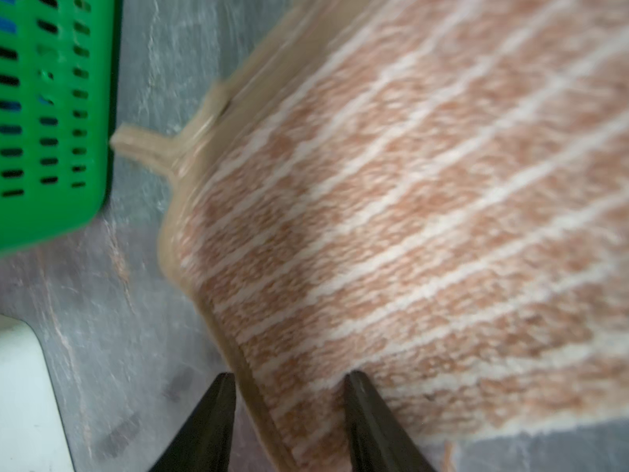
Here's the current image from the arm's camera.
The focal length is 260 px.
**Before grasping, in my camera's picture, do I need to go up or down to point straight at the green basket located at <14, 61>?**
up

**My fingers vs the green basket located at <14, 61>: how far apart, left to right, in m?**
left by 0.091

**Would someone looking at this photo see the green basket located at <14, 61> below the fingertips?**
no

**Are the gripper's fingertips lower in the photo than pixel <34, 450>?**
no

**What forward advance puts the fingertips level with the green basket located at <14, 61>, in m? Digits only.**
0.039

